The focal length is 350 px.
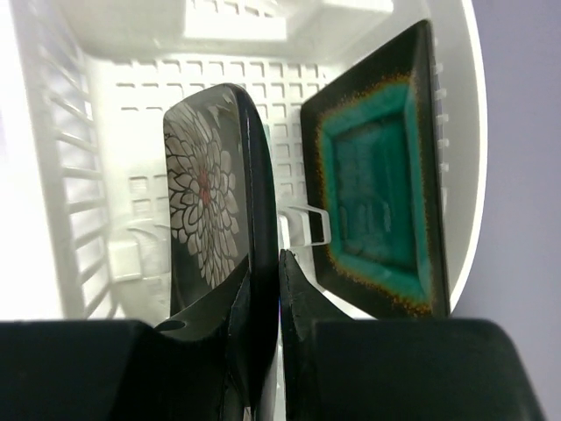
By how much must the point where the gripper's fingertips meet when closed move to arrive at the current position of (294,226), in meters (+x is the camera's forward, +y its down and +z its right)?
(0.212, -0.005, 0.018)

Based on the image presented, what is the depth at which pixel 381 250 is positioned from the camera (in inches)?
11.38

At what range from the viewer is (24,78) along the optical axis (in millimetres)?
165

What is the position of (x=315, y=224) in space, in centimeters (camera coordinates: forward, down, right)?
(36.8, 1.3, 3.5)

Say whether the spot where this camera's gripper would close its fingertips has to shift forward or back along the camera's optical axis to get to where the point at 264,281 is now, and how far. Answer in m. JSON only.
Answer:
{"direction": "back", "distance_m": 0.039}

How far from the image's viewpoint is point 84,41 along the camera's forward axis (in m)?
0.284

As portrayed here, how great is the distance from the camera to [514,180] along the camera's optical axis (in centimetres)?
39.9

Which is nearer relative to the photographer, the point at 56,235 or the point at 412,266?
the point at 56,235

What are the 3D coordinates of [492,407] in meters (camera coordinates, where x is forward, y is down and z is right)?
(0.029, 0.016, 0.018)

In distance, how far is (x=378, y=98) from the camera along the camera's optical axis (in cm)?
25.8

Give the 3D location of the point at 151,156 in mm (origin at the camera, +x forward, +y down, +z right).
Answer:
(328, -54, -124)

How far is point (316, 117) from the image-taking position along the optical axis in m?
0.358

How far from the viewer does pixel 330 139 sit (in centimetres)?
34.2

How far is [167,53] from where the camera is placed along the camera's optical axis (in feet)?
1.072

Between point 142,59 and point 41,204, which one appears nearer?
point 41,204

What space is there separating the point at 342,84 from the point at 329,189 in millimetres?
108

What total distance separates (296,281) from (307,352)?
0.238ft

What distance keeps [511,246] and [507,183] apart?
0.249 ft

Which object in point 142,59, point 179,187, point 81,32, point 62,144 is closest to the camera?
point 62,144

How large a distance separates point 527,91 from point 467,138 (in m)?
0.153

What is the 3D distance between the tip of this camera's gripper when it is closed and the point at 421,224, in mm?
130

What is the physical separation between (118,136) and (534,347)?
1.692 ft

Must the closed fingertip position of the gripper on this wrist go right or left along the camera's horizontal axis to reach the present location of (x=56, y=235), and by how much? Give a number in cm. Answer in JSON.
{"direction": "left", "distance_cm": 11.2}

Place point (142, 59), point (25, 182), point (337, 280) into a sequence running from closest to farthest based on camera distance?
point (25, 182) < point (142, 59) < point (337, 280)

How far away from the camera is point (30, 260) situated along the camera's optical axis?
16.9 centimetres

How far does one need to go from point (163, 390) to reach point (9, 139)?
0.183m

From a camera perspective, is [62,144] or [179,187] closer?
[62,144]
